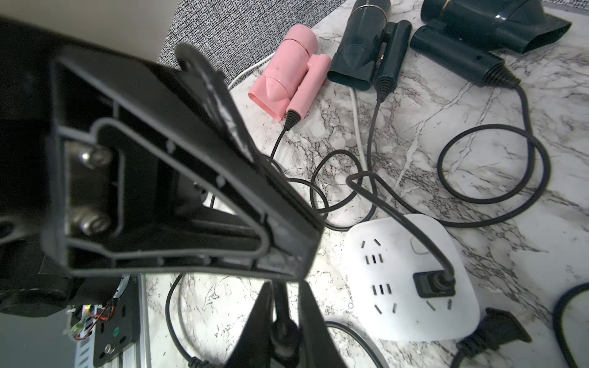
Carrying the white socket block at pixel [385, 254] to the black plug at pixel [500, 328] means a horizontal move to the right in the frame.
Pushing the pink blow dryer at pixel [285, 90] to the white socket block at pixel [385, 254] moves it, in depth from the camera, closer
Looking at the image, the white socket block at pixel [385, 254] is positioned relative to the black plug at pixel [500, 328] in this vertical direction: up.
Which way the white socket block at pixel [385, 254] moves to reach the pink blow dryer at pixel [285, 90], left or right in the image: left.
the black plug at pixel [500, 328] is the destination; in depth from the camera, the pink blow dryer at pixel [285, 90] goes closer
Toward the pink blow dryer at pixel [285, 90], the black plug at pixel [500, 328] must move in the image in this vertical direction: up.
